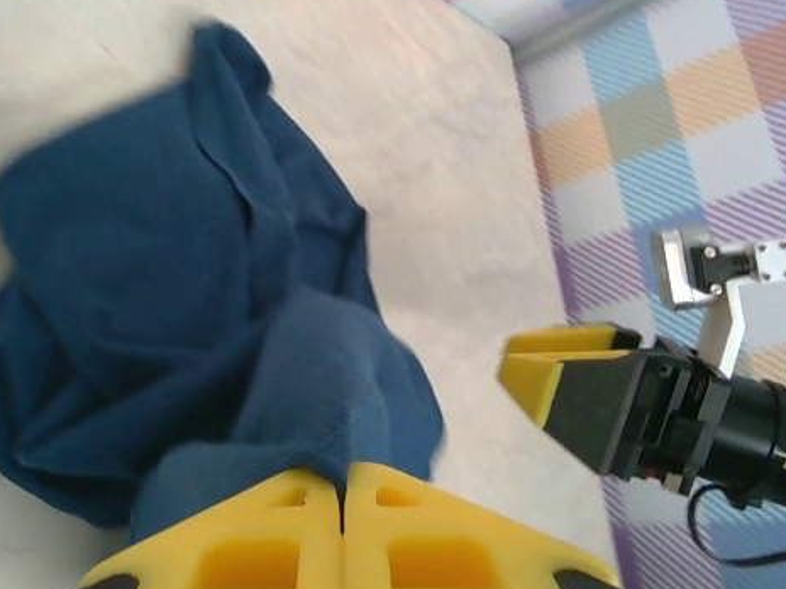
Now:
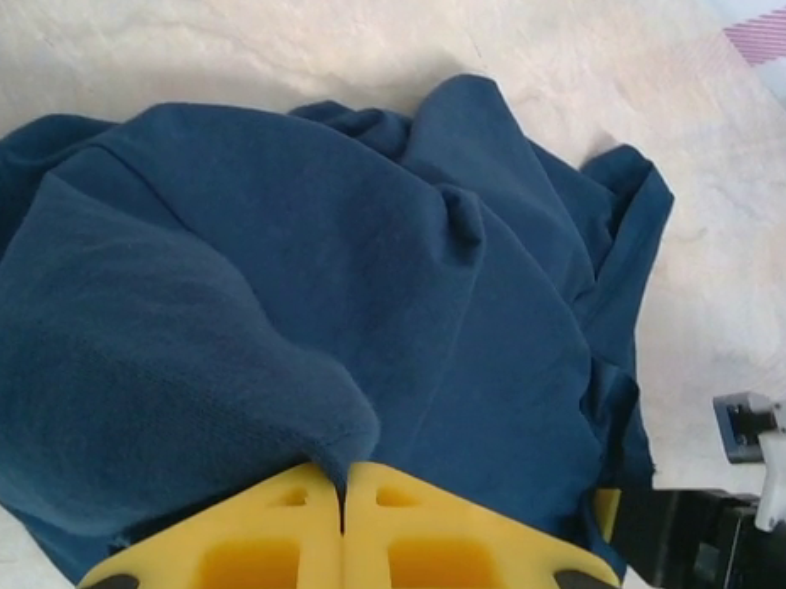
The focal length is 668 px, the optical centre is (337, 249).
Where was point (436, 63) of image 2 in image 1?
[54, 75]
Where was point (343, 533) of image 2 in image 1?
on the gripper
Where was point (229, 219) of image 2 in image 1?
out of view
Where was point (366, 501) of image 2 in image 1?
on the gripper
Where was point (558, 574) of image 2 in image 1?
on the gripper
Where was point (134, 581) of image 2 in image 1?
on the gripper
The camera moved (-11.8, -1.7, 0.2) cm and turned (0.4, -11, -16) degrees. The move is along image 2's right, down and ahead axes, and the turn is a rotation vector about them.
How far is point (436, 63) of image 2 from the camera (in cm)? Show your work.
In image 1: (54, 75)
Lens distortion: small
Corrected for the turn = (54, 75) rotated by (-0.4, 11, 16) degrees = (248, 39)
Shift in x = 248 − 436 = -188 px
Pixels from centre = 248 − 337 = -89 px
Depth = (focal length × move right − pixels from centre × move ahead) / shift = (668 × (-11.8) − (-89) × 0.2) / (-188) = (-7882.4 − (-17.8)) / (-188) = -7864.6 / (-188) = 41.8 cm
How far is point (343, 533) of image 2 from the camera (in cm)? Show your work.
In image 1: it moves with the camera, so can't triangulate
Estimated depth ≈ 7.1 cm
